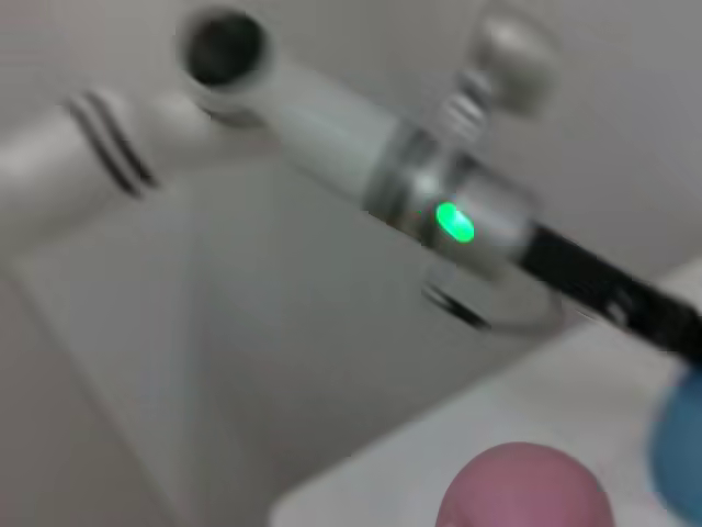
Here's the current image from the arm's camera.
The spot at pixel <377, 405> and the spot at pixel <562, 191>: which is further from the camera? The spot at pixel <377, 405>.
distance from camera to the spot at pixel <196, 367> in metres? 1.25 m.
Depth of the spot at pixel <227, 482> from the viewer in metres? 1.36 m.
